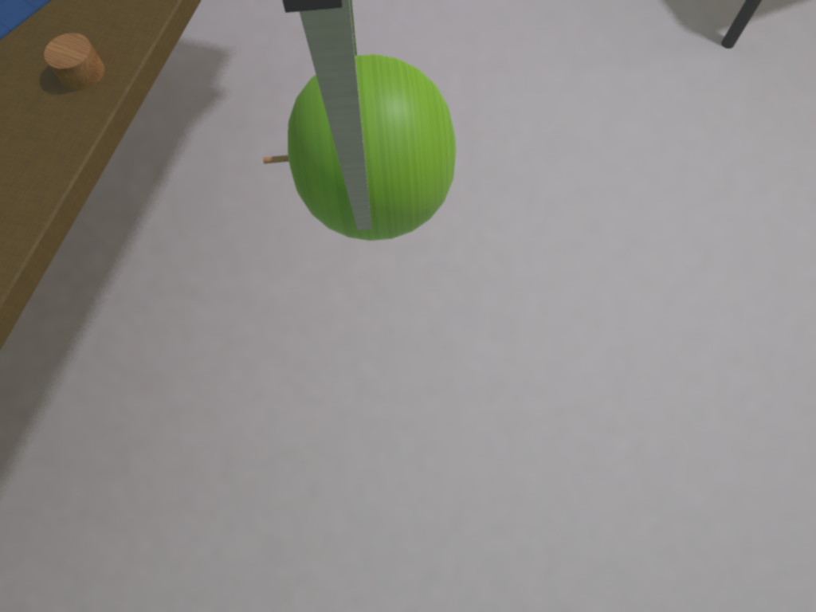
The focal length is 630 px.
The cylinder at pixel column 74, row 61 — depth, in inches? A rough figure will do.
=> I'd say 22 inches.
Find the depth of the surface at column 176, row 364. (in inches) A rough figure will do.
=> Somewhere near 44 inches.
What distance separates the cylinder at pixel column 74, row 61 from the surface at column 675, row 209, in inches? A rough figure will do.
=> ~42 inches
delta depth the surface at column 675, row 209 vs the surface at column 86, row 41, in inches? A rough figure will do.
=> Close to 26 inches.
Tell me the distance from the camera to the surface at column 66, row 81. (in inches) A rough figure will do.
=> Approximately 23 inches.
